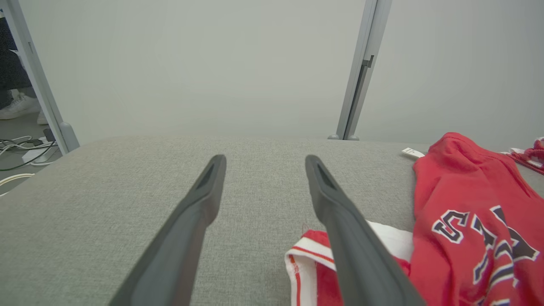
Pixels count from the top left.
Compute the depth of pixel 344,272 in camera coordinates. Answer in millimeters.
around 60 mm
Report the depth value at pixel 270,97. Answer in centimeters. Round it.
around 65 cm
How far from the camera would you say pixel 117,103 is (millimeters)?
around 670 mm
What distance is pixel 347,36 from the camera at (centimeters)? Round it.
around 57 cm
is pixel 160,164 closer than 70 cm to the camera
yes
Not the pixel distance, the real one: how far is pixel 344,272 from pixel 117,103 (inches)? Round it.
around 33 in
